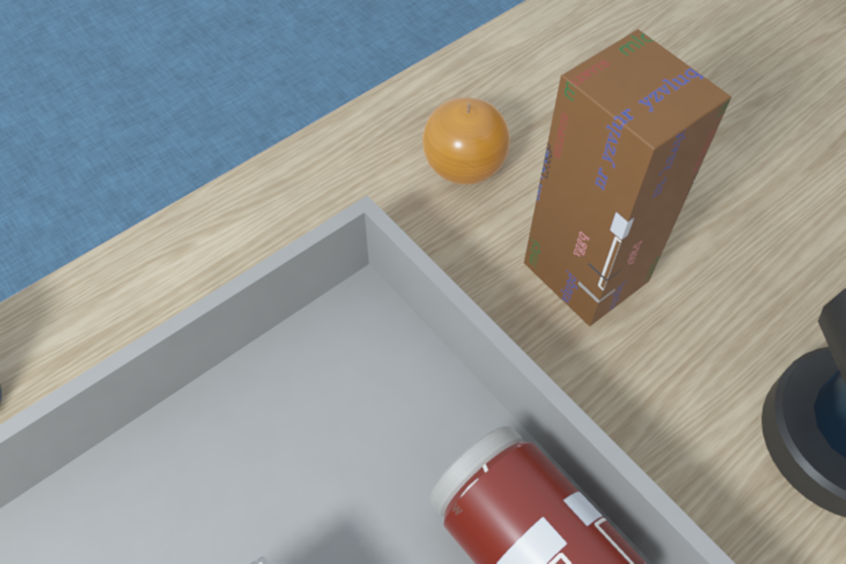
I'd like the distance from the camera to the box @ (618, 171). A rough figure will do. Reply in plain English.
Its depth is about 52 centimetres.
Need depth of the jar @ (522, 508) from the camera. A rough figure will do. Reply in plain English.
Its depth is about 50 centimetres.
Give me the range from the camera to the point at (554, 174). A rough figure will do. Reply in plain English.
It's roughly 58 centimetres from the lens.
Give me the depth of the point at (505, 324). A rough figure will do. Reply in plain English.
About 66 centimetres.
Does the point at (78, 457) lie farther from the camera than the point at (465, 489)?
Yes
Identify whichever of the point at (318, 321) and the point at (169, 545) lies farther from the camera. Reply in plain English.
Probably the point at (318, 321).
